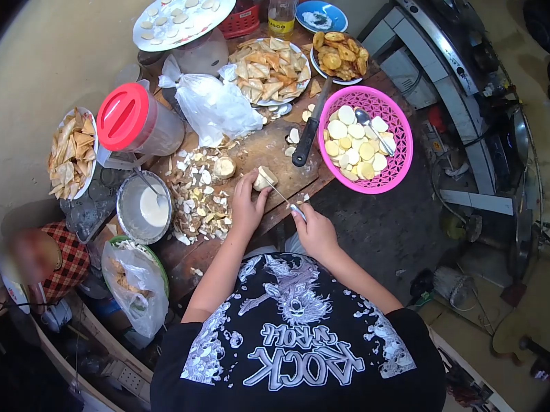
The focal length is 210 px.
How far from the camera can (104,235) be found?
20.43 inches

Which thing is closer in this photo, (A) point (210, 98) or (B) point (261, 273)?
(B) point (261, 273)

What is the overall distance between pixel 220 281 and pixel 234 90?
0.407 meters

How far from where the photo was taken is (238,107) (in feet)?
1.422

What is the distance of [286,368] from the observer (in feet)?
0.594

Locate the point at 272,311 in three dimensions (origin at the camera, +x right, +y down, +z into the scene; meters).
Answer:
(-0.004, 0.140, 0.255)

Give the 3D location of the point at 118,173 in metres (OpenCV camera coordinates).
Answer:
(-0.420, -0.087, 0.447)

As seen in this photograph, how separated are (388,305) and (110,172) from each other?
0.698 m

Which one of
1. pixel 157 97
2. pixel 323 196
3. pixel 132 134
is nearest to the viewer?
pixel 132 134

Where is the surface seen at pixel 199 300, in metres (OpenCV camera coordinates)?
(-0.146, 0.182, 0.360)

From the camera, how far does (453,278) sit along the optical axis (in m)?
1.294

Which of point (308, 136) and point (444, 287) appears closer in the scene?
point (308, 136)

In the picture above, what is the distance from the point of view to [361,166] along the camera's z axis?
516mm

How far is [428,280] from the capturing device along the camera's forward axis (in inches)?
58.76

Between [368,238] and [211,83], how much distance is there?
135.2 centimetres

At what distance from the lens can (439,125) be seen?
111.8cm

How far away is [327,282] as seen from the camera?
0.320 meters

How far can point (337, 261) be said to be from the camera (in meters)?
0.384

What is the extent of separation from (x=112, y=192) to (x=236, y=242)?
40.7cm

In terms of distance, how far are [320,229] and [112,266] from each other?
50.9 cm

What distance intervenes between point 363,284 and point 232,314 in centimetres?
25.1

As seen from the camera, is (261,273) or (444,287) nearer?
(261,273)

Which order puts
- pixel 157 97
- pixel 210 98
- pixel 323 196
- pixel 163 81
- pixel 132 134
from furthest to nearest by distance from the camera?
pixel 323 196 > pixel 157 97 > pixel 210 98 > pixel 163 81 > pixel 132 134
